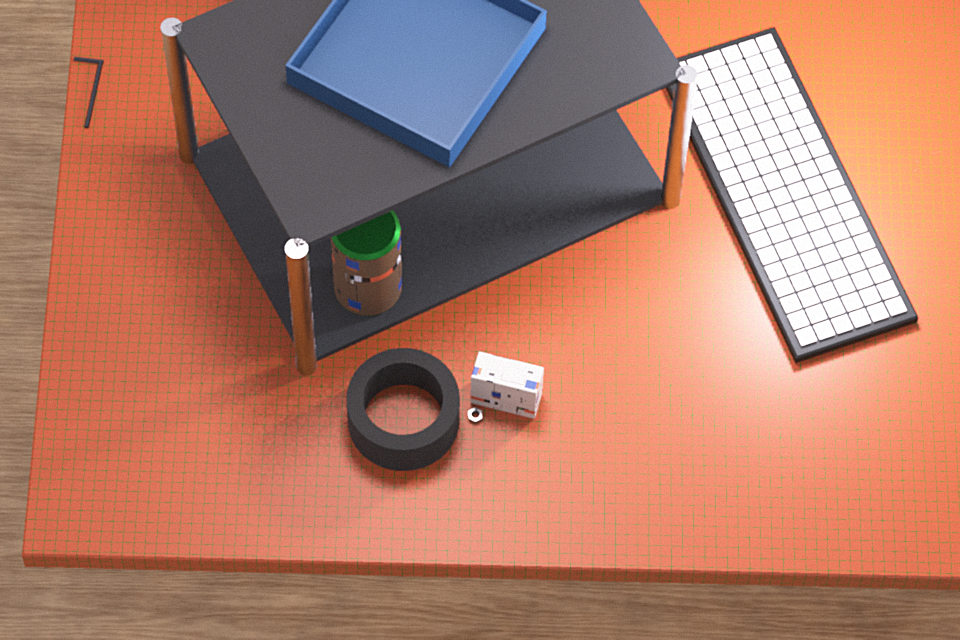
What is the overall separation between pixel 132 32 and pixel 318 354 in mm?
423

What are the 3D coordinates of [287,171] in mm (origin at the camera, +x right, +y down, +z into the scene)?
(-176, -136, 2878)

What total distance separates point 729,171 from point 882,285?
0.635 ft

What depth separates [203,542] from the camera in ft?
9.729

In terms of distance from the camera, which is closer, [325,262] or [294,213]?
[294,213]

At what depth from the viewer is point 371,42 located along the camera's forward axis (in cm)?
294.0

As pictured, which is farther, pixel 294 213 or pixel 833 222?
pixel 833 222

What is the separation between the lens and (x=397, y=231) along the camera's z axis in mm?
2974

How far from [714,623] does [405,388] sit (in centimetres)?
78.6

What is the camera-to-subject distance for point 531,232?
3.113m

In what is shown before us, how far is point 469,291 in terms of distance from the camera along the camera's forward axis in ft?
10.141

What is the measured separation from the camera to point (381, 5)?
2959mm

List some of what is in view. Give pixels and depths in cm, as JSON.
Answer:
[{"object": "hex key", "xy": [95, 86], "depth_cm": 319.0}]

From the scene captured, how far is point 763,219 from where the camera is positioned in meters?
3.114

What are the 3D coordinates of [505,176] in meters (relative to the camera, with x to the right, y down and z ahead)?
(0.025, -0.143, 3.143)

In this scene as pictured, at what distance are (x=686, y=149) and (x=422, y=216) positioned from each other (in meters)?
0.275

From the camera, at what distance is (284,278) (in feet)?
10.127
